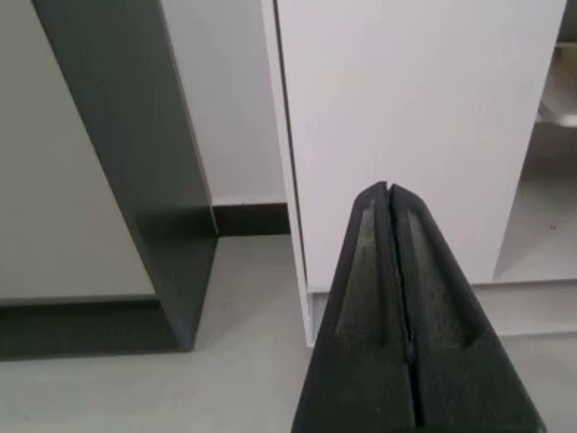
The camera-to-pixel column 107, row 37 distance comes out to 0.529m.
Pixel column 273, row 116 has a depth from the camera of 0.780m.
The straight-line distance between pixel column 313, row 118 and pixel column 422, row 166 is 0.126m.
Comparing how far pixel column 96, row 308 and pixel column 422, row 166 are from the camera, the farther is pixel column 96, row 308.
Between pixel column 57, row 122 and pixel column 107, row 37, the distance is 0.107m.
